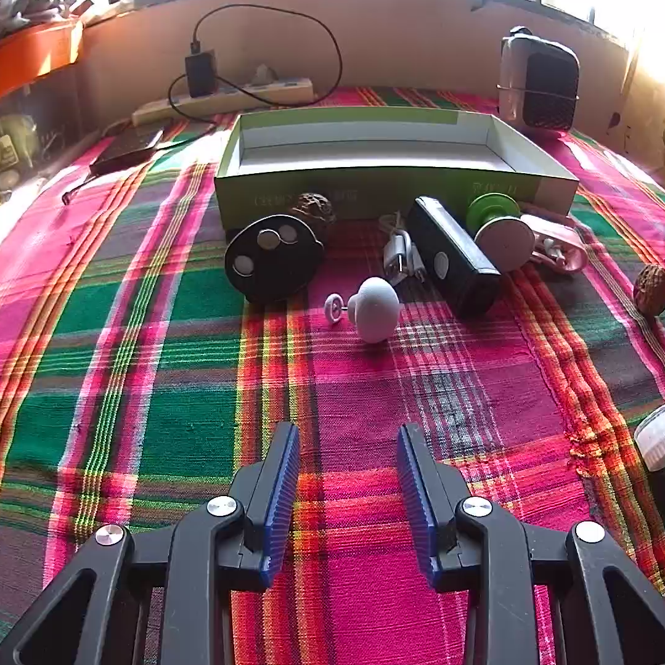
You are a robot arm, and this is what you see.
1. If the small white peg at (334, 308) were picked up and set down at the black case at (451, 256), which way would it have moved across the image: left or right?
Right
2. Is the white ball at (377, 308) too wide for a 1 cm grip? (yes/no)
Yes
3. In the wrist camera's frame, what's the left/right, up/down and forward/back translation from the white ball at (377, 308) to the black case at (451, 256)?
3.6 cm right, 2.6 cm up, 2.1 cm forward
